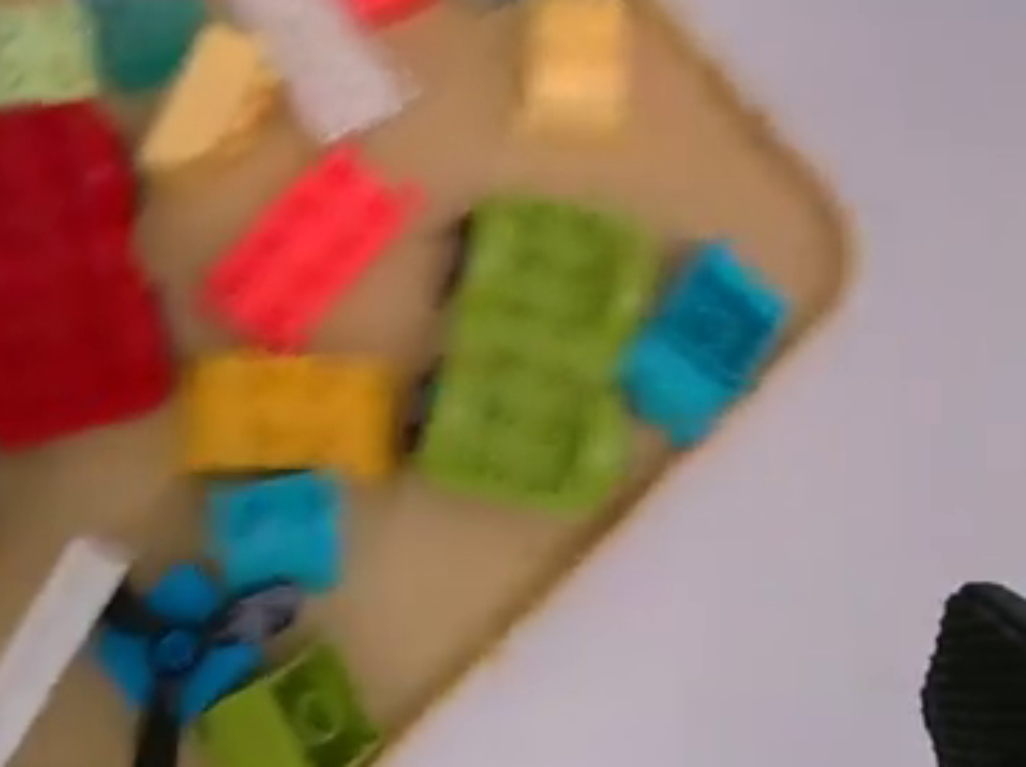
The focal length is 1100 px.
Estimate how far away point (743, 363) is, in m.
0.340
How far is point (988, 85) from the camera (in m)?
0.428
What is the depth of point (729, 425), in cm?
36.1
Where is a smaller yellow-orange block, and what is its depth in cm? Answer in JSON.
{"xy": [285, 417], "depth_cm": 31.0}
